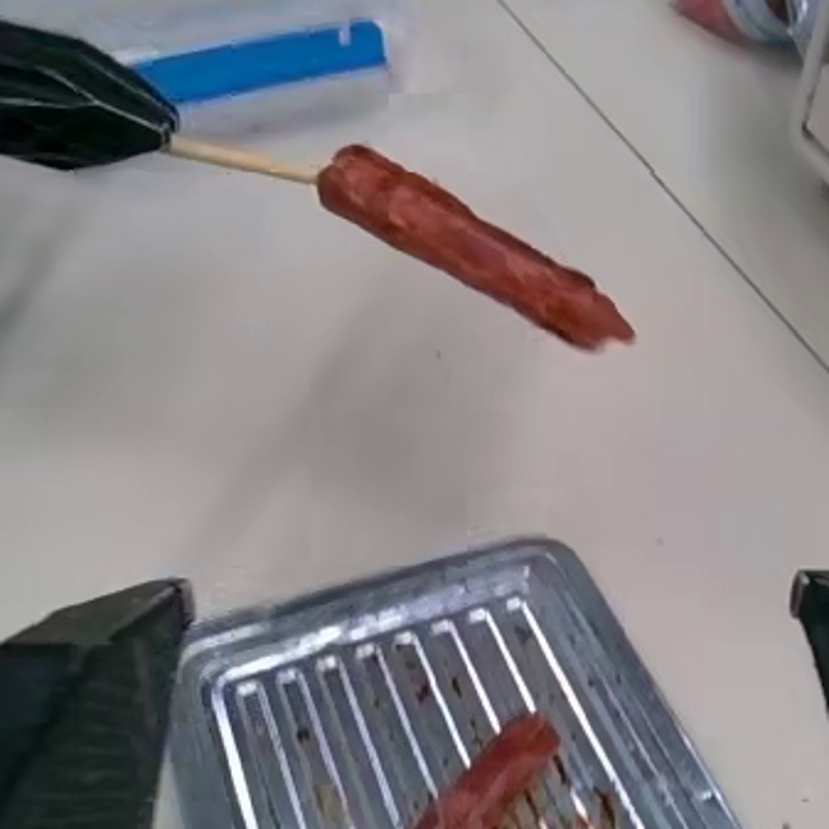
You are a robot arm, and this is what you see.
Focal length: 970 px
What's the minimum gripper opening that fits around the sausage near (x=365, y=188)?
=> 0.015 m
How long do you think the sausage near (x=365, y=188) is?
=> 0.088 m
